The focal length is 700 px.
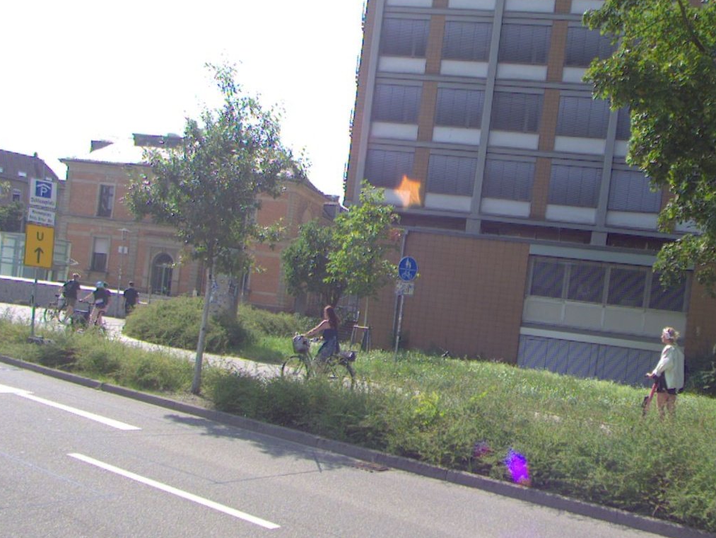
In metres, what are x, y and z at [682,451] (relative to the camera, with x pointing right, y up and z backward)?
(3.39, -1.82, -6.85)

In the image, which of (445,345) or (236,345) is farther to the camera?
(445,345)

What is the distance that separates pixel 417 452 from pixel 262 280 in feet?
154

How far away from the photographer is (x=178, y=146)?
1210 cm

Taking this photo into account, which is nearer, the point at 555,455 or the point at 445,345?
the point at 555,455

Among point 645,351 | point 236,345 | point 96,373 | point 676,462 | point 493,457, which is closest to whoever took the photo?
point 676,462

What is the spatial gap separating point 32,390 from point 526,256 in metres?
18.3

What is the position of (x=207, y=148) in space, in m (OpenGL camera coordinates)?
(-2.44, 1.88, -12.14)

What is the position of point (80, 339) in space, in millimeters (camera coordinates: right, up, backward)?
(-5821, -1469, -15440)

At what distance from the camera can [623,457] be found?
7.00 m

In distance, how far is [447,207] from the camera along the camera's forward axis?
39.2 meters

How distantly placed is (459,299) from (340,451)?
17.9 metres

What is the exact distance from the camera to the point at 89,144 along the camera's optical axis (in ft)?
206

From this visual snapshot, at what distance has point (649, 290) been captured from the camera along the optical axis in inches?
948

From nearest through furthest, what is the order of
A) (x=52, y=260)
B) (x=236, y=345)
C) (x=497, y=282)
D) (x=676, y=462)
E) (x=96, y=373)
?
1. (x=676, y=462)
2. (x=96, y=373)
3. (x=52, y=260)
4. (x=236, y=345)
5. (x=497, y=282)

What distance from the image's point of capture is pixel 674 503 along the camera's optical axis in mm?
6175

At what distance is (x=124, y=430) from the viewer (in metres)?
8.62

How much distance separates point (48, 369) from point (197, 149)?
5.18 m

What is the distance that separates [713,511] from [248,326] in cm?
1789

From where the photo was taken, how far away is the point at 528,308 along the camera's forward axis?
25513mm

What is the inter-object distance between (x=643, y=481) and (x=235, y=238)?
831 centimetres

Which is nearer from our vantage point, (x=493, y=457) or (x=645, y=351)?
(x=493, y=457)

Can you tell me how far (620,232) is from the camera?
118 feet
